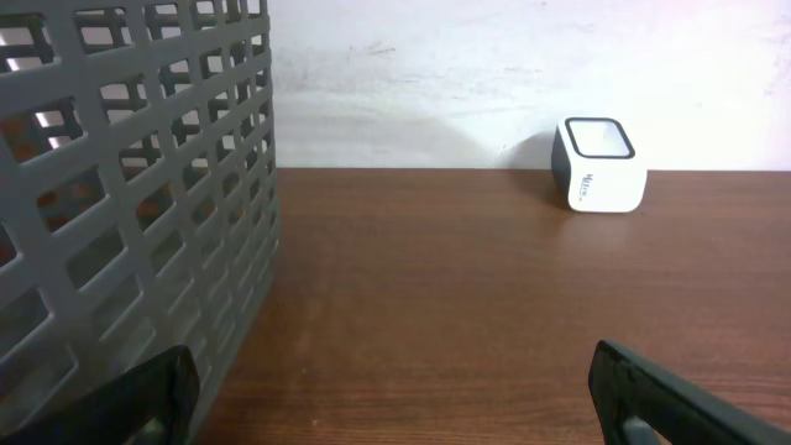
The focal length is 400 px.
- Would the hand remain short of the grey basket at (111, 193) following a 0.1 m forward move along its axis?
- no
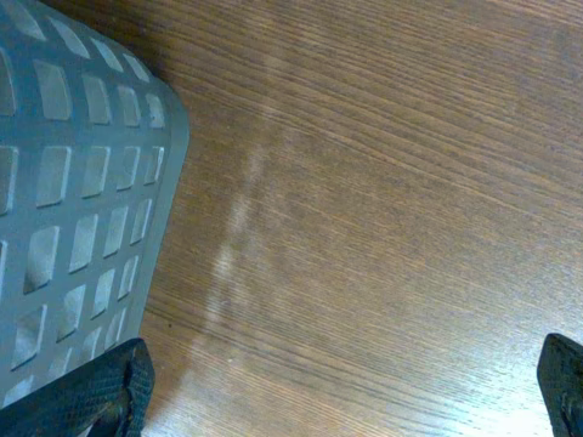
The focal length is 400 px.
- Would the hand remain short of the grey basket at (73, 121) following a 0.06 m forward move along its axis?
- yes
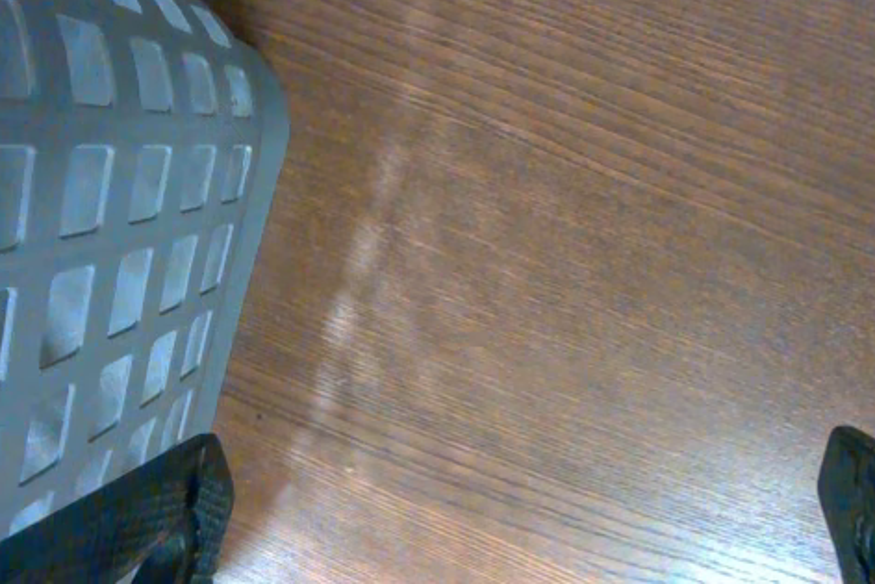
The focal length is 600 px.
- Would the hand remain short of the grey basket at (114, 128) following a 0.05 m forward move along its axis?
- yes
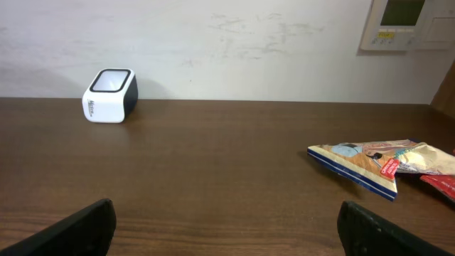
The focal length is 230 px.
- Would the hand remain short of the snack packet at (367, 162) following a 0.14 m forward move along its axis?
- yes
